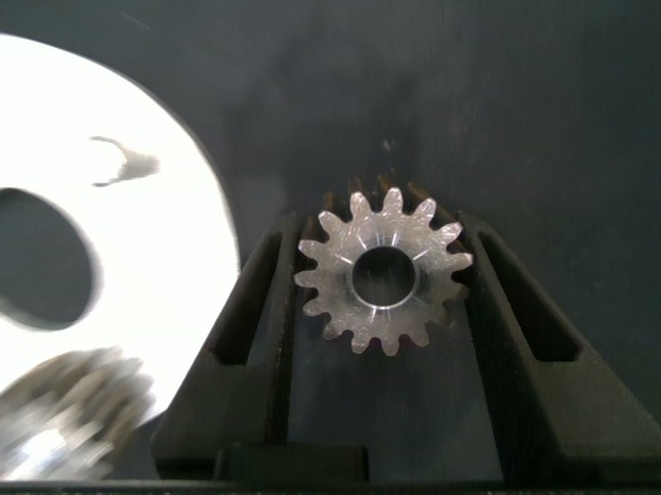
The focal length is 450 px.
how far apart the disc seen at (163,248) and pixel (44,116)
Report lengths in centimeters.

5.2 centimeters.

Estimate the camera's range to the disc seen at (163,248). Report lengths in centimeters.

14.3 centimeters.

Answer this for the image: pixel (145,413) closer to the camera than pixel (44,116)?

No.

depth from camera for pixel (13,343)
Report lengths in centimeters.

15.4 centimeters.

